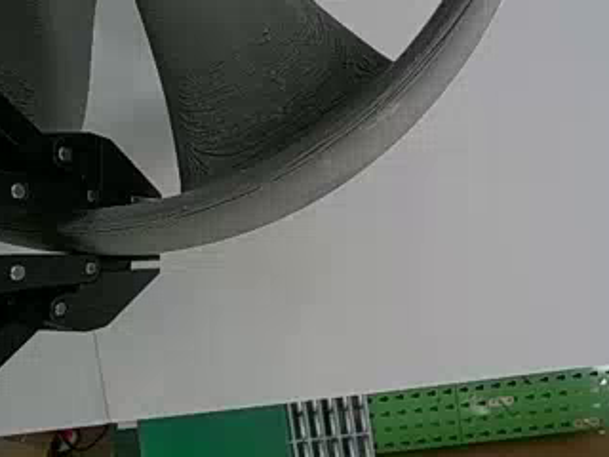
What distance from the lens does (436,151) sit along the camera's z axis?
0.367 m

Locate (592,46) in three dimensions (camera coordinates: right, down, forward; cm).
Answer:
(25.7, -16.2, 35.0)

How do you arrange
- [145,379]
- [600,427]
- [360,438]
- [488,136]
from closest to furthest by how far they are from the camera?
[488,136]
[145,379]
[360,438]
[600,427]

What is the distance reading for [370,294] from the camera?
1.243ft

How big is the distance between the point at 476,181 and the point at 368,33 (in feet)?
0.545

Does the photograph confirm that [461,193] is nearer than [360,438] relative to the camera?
Yes

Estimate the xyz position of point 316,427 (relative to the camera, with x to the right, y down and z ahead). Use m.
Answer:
(0.035, 0.546, 1.118)

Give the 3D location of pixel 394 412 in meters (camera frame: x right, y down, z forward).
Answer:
(0.283, 0.573, 1.258)

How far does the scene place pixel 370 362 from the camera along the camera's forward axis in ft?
1.253

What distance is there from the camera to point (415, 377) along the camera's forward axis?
1.242ft

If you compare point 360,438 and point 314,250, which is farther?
point 360,438

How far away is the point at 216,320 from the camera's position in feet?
1.292

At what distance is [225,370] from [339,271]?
0.145 m

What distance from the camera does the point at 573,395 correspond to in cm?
120.9

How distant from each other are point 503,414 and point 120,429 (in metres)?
1.203

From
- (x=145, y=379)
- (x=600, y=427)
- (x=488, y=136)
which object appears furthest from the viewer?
(x=600, y=427)

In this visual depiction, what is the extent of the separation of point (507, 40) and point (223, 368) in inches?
15.71

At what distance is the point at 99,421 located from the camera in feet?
1.344

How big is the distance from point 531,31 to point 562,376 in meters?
1.218

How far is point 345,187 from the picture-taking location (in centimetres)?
37.6

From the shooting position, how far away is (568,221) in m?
0.359

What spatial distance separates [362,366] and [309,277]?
0.323 feet
